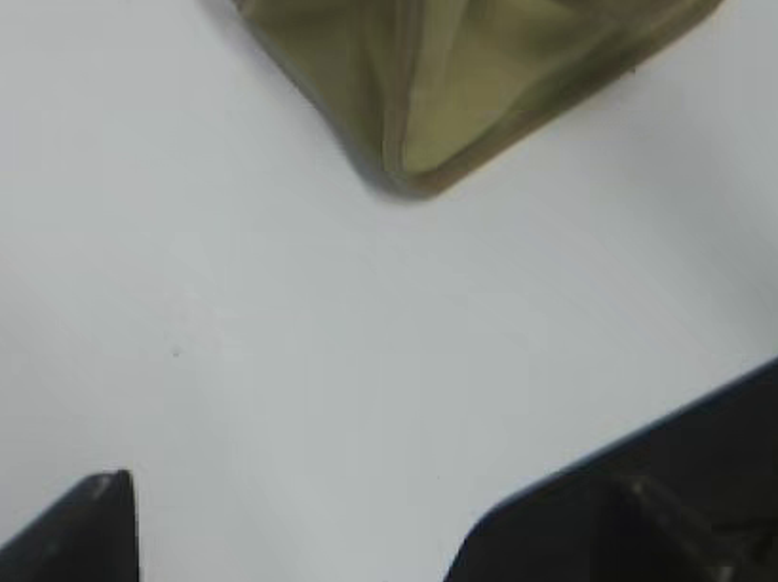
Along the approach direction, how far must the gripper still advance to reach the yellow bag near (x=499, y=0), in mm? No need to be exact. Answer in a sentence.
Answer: The approach-axis offset between the TCP and the yellow bag is 271 millimetres.
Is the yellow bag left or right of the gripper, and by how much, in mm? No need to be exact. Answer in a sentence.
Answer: In the left-right direction, the yellow bag is displaced from the claw by 54 millimetres right.
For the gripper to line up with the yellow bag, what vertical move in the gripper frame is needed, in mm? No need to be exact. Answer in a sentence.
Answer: To bring the jaws onto the yellow bag vertically in the wrist view, the gripper should travel 48 millimetres up.
